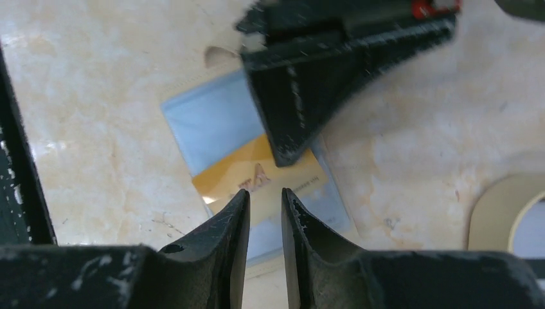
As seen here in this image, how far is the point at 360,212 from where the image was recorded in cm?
21.4

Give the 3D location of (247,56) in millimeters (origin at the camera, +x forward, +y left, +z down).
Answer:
(129, 12, -47)

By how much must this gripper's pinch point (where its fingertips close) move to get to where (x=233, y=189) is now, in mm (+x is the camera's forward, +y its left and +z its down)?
(54, 25, 4)

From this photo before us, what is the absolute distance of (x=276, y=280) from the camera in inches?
8.74

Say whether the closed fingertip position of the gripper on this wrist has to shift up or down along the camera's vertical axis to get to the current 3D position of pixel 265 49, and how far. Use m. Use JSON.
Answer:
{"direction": "up", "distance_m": 0.068}

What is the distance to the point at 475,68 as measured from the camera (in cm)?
20.0

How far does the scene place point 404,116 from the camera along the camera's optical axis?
20.5 cm

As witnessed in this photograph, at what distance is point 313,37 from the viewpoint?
0.12 m

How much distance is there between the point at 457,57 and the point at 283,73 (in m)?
0.15

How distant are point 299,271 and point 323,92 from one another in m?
0.10

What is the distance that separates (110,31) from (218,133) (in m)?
0.11

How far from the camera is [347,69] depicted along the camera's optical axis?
0.446 ft

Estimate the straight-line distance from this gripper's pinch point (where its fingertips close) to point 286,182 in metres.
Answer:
0.05

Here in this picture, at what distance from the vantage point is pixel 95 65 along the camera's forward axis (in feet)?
0.68

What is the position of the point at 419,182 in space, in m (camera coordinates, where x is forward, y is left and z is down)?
(0.210, -0.112, 0.020)

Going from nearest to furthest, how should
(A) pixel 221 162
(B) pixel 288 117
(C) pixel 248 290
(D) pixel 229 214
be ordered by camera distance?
1. (D) pixel 229 214
2. (B) pixel 288 117
3. (A) pixel 221 162
4. (C) pixel 248 290

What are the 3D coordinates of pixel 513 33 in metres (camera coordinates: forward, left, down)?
(0.197, -0.172, -0.088)

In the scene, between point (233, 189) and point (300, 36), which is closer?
point (300, 36)

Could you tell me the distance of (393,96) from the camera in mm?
204

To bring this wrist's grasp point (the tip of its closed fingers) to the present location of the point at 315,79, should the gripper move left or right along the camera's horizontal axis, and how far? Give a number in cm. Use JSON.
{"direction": "right", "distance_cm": 2.6}

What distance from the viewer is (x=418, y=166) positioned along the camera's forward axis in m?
0.21

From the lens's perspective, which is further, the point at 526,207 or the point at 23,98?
the point at 23,98

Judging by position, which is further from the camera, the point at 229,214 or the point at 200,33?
the point at 200,33

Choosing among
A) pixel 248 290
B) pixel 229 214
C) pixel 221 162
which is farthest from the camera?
pixel 248 290

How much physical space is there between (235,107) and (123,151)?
96mm

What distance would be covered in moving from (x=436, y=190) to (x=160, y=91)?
0.730 feet

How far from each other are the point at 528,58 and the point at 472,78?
0.04 m
